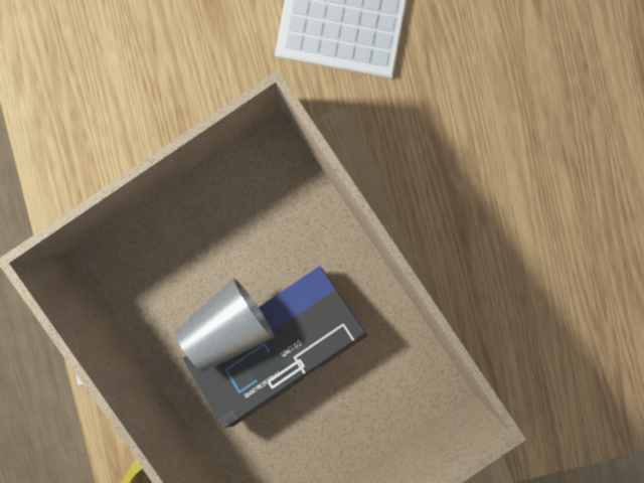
Could you estimate how far the surface at [269, 176] is from the camera? 83.9 cm
Say the depth of the surface at [267, 436]. 85.1 cm
Compute the depth of the cup at [223, 327] in camera coordinates. 73.8 cm
need distance the surface at [74, 309] to the box at [286, 357] 21.8 cm
Would the box at [286, 357] be more than 60 cm from the camera in this shot? Yes
how far away is the surface at [267, 436] from the cup at [223, 327] 17.9 cm
Check whether the distance from the camera to the surface at [364, 480] is below 40 cm. No
